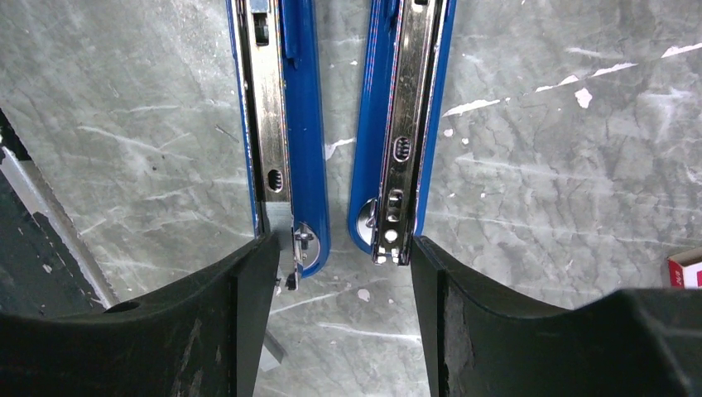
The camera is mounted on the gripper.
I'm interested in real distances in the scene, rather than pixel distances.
If I drew a straight line from the spot at [466, 50] to the spot at [122, 167], how long would it be?
~16.8 cm.
How far away from the viewer does the spot at [547, 194] sit?
~17.4 cm.
depth of the spot at [557, 174] relative to the spot at [292, 24], how much more
~3.8 cm.
In this picture, how far from the camera is the spot at [466, 50]?
~15.1 cm.
For this image, determine the depth of the spot at [122, 167].
~17.2 cm.
Which is farther out, the spot at [66, 53] or the spot at [569, 251]?
The spot at [569, 251].
Using depth, how far is the spot at [547, 194] from the spot at [557, 174]?
~1.1 cm.
